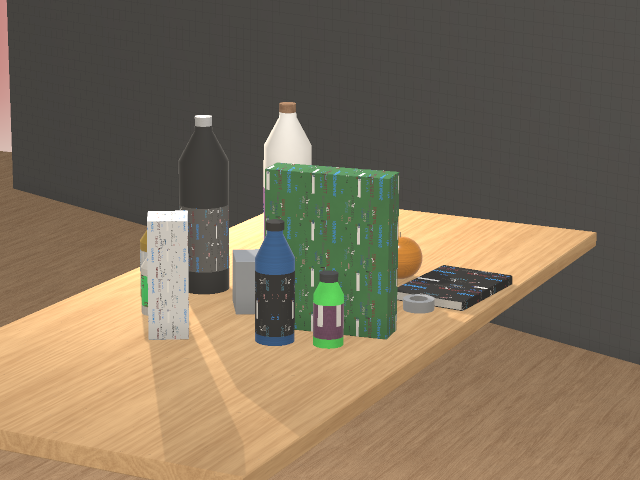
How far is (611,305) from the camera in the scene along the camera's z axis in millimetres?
5714

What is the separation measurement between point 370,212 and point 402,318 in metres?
0.246

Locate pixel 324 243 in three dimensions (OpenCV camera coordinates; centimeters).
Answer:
(0.7, 0.6, 290.5)

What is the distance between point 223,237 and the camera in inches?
124.17

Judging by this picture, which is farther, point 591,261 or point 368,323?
point 591,261

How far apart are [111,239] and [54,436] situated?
475.9 cm

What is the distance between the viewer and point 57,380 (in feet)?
8.847

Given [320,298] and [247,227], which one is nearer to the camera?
[320,298]

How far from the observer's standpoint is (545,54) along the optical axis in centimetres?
574.1

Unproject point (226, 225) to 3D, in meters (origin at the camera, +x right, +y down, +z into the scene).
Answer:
(-0.165, -0.026, 3.158)

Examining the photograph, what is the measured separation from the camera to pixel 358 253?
289.0 centimetres

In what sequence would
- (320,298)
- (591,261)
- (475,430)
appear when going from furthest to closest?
1. (591,261)
2. (475,430)
3. (320,298)

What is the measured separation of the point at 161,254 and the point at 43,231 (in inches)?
178.50

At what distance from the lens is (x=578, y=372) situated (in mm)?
5592

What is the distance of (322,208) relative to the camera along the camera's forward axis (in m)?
2.892

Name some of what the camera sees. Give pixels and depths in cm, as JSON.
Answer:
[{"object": "bottle", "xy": [206, 209], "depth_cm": 312.4}]

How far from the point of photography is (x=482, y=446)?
4.955 meters

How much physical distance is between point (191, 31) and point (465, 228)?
353.2cm
